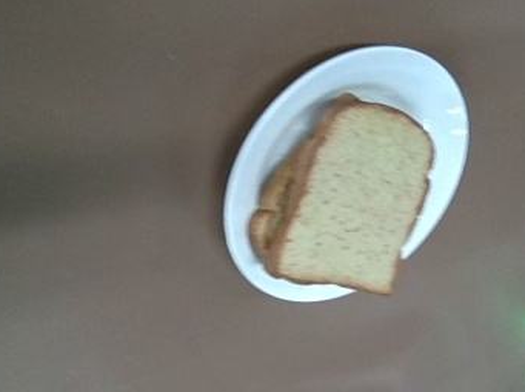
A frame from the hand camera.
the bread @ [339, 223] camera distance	0.448 m
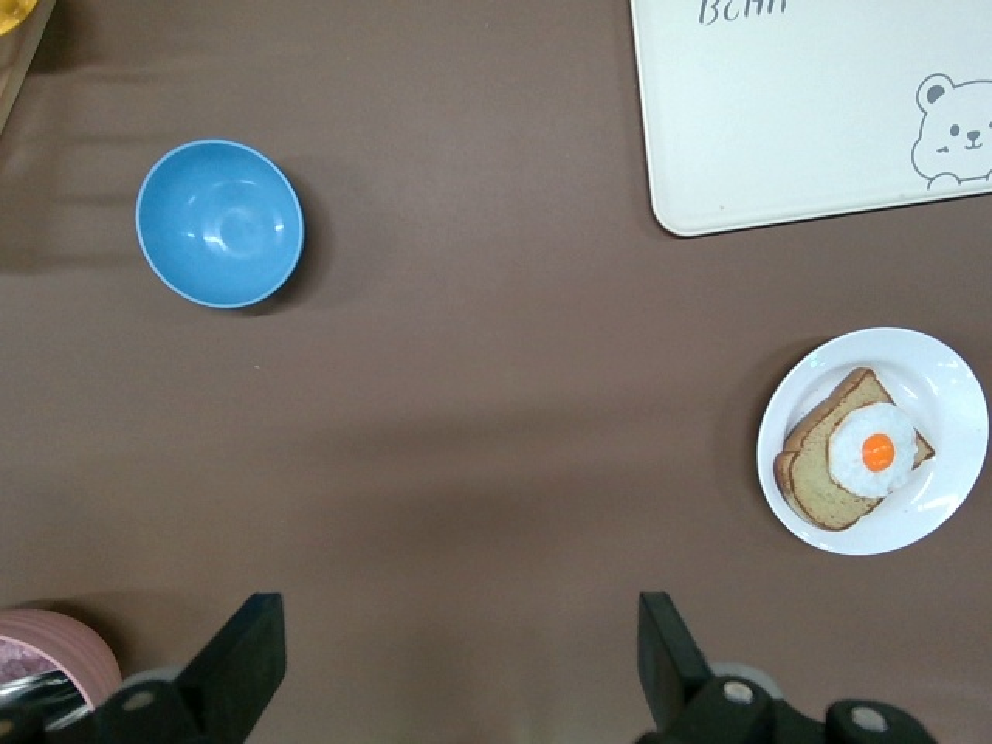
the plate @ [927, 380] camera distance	0.563 m
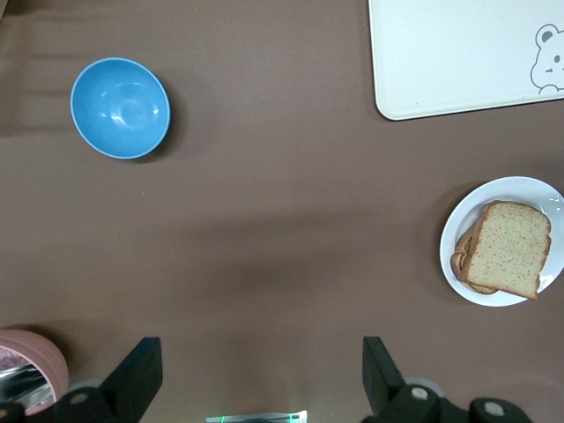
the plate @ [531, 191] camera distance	0.542 m
